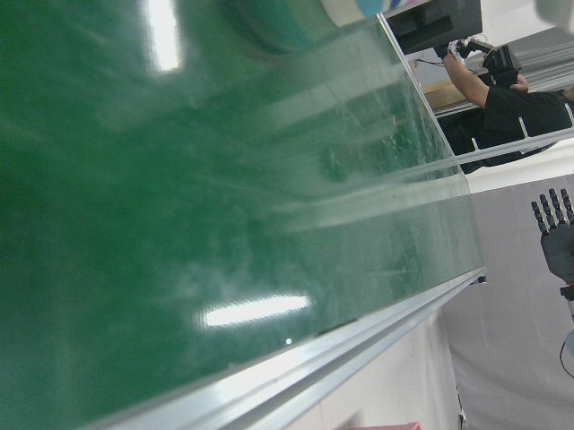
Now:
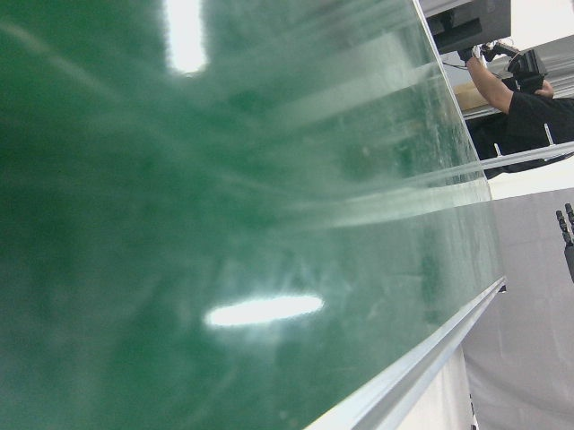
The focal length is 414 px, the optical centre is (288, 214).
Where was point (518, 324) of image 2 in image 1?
[501, 314]
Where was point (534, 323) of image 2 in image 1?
[516, 313]
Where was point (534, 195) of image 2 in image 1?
[511, 188]
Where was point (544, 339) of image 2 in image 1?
[526, 328]
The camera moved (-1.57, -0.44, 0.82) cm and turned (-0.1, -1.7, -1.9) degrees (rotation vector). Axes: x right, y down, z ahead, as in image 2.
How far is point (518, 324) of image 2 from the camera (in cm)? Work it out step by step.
Same point in image 1: (501, 314)
Lens distortion: small
Without the rotation = (501, 314) rotated by (0.1, 1.7, 1.9) degrees = (513, 322)
Disparity in x = 513 - 518 = -5 px, too small to triangulate
Depth: about 146.3 cm
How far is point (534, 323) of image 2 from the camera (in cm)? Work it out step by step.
Same point in image 1: (516, 313)
Lens distortion: small
Without the rotation = (516, 313) rotated by (0.1, 1.7, 1.9) degrees = (529, 322)
Disparity in x = 529 - 534 = -5 px, too small to triangulate
Depth: about 143.9 cm
